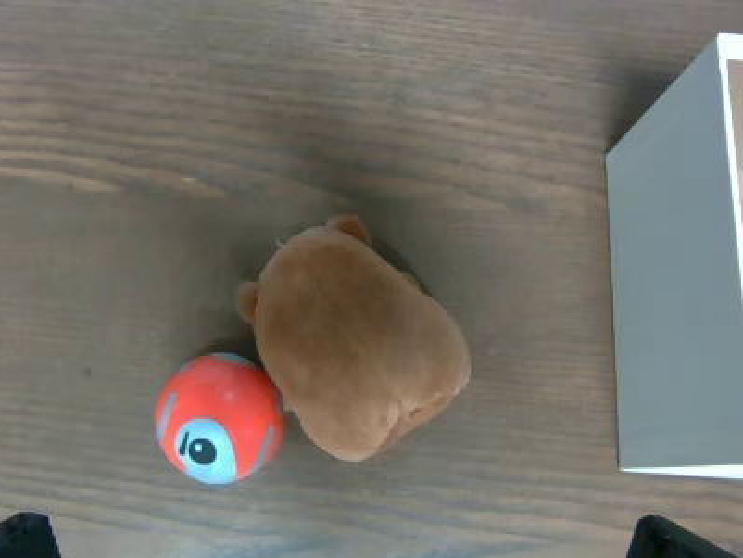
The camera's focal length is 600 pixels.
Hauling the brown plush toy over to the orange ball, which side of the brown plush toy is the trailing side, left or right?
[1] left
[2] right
2
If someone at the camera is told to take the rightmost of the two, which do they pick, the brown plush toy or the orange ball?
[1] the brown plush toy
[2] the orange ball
1
